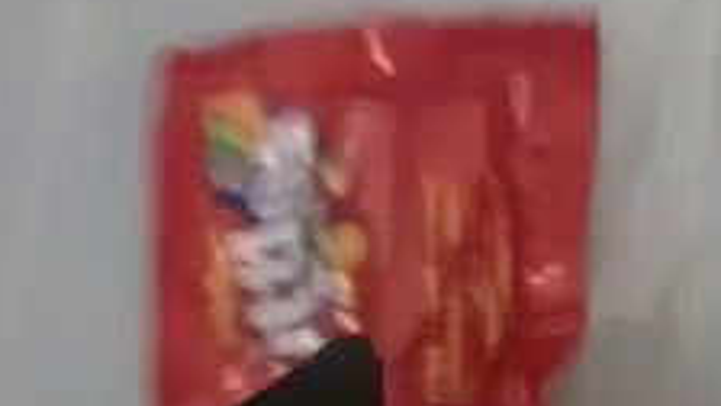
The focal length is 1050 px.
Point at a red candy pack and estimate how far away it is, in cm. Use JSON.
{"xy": [371, 146], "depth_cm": 16.6}
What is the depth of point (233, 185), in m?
0.166
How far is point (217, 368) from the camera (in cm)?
16.0
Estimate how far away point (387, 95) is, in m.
0.169
